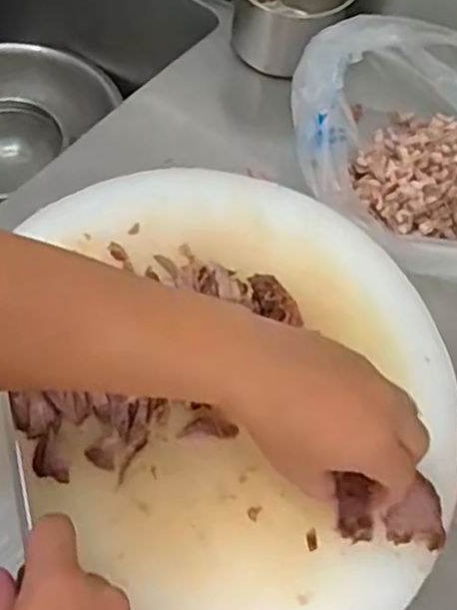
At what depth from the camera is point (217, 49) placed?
2.457 ft

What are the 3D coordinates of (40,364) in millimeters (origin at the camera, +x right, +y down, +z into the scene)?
(-85, 26, 316)

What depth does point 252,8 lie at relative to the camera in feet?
2.287

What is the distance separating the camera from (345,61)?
1.915 feet

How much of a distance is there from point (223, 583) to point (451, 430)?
181mm

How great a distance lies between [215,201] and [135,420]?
0.187 meters

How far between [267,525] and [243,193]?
9.77 inches

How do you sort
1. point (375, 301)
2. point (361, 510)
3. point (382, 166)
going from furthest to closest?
point (382, 166), point (375, 301), point (361, 510)

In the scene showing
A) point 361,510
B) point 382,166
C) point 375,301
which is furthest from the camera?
point 382,166

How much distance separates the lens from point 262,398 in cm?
35.4

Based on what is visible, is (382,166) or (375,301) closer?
(375,301)

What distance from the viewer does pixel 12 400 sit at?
0.443 meters

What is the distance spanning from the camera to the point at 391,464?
1.246 feet

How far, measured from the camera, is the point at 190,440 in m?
0.457

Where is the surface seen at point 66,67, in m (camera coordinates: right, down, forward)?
(-0.263, -0.385, 1.058)

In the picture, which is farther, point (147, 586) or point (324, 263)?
point (324, 263)

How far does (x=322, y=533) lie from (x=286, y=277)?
181mm

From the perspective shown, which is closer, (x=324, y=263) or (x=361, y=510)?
(x=361, y=510)

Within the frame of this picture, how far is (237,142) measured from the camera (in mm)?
772

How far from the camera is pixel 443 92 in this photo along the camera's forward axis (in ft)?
2.275

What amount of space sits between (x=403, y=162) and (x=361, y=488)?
0.357m

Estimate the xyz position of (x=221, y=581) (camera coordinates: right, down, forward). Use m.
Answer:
(-0.004, 0.155, 0.419)

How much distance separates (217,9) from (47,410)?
1.873 feet
